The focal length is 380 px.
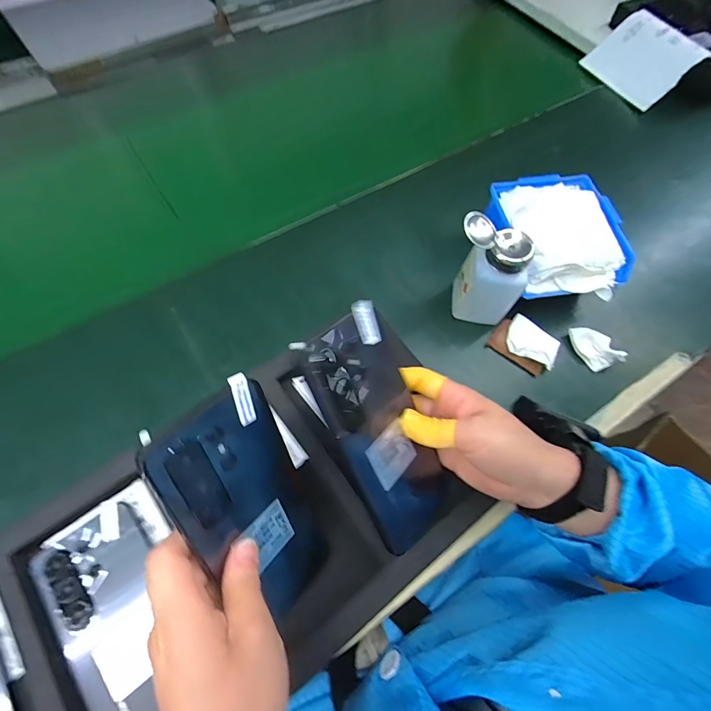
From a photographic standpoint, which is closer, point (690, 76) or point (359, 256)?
point (359, 256)

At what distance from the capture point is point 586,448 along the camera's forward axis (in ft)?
0.942

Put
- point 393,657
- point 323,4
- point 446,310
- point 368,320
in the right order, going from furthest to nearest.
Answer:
point 323,4
point 446,310
point 393,657
point 368,320

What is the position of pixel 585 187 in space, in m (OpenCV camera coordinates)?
(0.268, -0.195, 0.448)

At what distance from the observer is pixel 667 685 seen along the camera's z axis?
6.77 inches

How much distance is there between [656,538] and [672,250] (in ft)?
1.409

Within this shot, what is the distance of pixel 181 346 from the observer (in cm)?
39.3

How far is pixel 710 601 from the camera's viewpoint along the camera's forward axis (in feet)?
0.735

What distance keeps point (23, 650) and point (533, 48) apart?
1.098 metres

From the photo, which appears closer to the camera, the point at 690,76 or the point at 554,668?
the point at 554,668

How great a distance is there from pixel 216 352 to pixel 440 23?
0.992 m

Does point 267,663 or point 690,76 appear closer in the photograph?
point 267,663

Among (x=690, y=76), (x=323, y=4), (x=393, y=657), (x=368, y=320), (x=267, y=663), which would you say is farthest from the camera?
(x=323, y=4)

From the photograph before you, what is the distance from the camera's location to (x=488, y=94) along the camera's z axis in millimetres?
870

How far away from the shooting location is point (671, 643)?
190 mm

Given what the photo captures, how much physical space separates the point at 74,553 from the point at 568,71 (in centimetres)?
98.3

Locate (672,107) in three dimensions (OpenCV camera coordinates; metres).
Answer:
(0.501, -0.393, 0.608)

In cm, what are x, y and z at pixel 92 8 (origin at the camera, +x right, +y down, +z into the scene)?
(-45.4, -59.9, 66.4)

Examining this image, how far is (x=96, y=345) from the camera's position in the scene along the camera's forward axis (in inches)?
15.67

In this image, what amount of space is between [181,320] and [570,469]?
380 mm

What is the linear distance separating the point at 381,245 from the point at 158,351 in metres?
0.272

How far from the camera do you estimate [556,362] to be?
15.84 inches

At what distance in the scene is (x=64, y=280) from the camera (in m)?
1.289
